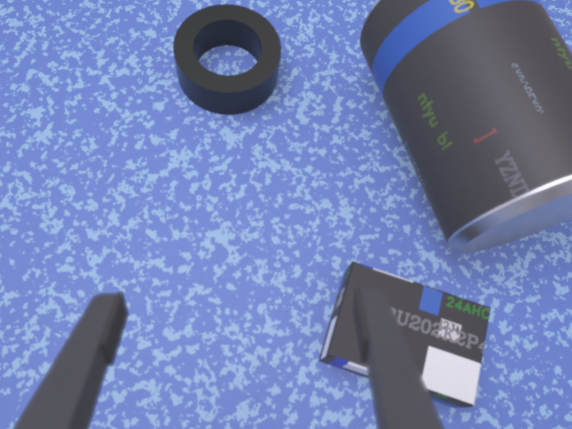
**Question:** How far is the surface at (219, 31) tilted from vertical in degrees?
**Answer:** 0

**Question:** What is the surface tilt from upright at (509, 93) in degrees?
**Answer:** 70

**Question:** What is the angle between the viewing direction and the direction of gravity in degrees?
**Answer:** 22

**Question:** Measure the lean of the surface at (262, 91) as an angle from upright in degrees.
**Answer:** 0

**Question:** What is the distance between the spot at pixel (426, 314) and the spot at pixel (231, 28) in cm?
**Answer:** 16.2

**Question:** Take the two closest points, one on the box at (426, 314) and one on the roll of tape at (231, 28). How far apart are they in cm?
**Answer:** 9.1

